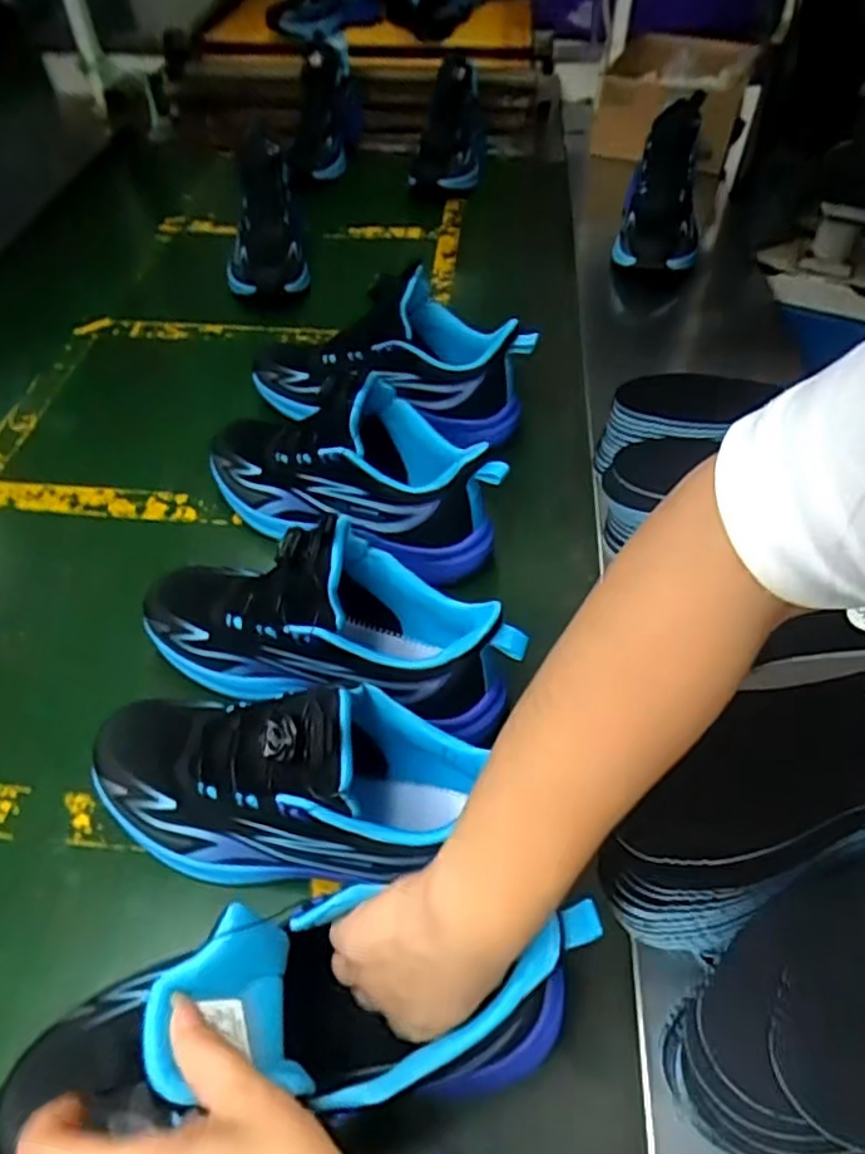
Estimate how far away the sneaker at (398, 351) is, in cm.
69.4
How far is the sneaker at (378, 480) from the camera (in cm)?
60.4
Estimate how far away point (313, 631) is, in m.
0.446
